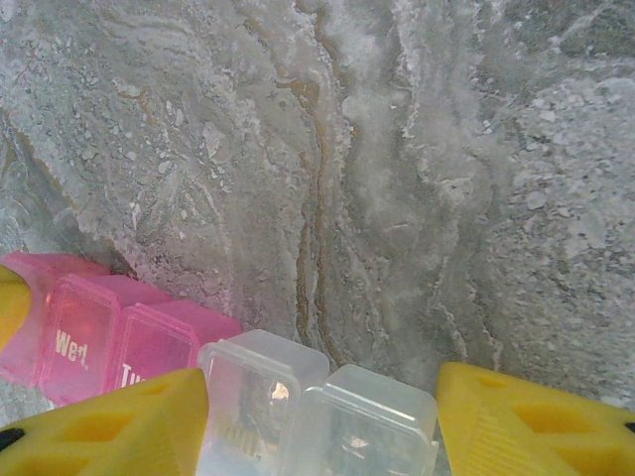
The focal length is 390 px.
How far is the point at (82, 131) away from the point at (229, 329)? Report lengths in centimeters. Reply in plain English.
9.9 cm

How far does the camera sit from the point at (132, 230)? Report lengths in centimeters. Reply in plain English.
Roughly 13.5 cm.

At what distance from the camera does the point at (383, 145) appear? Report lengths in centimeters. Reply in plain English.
Close to 10.1 cm.

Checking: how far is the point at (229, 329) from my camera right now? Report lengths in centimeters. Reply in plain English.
Estimated at 11.0 cm.

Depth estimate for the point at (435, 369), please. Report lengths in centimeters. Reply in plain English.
About 9.6 cm from the camera.

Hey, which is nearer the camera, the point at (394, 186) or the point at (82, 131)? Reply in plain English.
The closer one is the point at (394, 186).

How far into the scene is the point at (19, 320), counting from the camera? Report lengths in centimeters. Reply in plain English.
11.6 cm, roughly.

